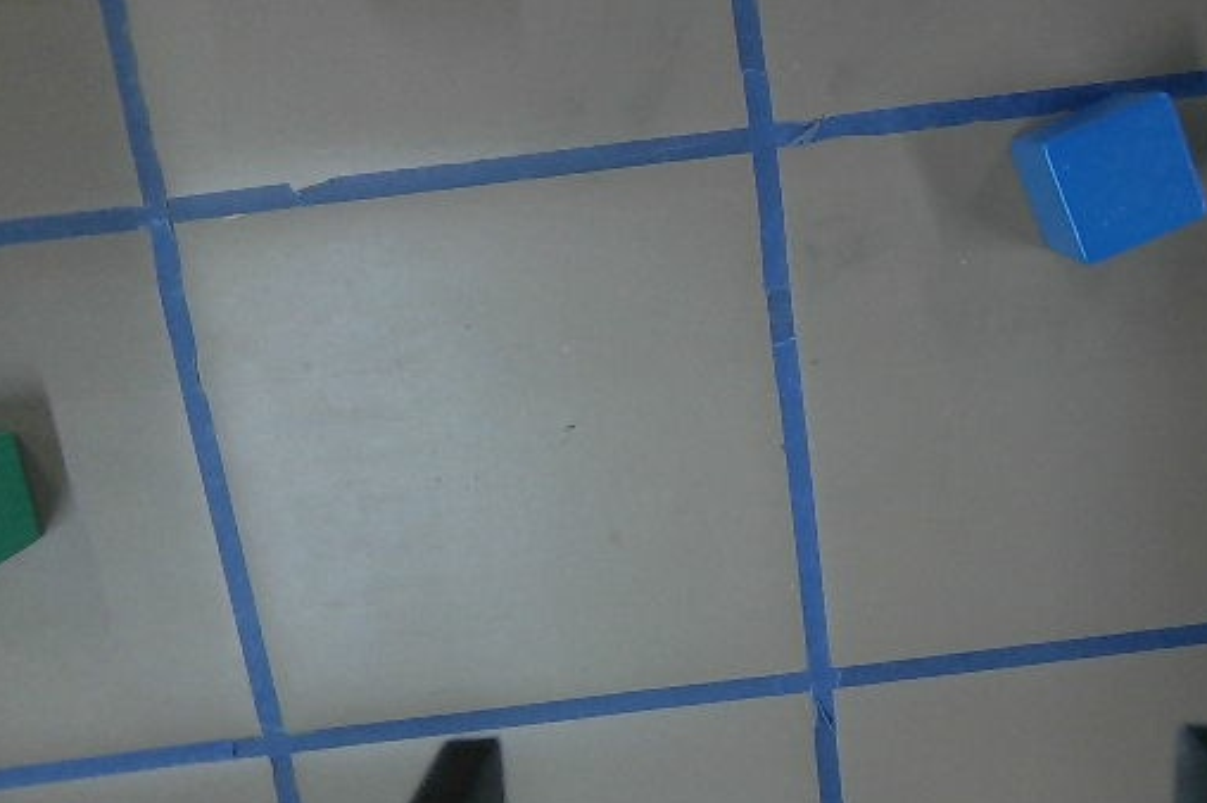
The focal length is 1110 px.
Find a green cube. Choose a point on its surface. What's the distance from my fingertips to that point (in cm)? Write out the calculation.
Where the fingertips would meet: pixel (832, 756), depth ≈ 16.0 cm
Green cube: pixel (15, 530), depth ≈ 45.2 cm
Ahead = object depth − fingertip depth = 45.2 − 16.0 = 29.2 cm
Right of the fingertips ≈ -31.4 cm
Down from the fingertips ≈ 1.3 cm
Total distance = √(ahead² + right² + down²) = √(29.2² + (-31.4)² + 1.3²) = 42.9 cm
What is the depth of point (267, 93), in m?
0.43
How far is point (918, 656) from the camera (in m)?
0.49
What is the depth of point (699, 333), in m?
0.46
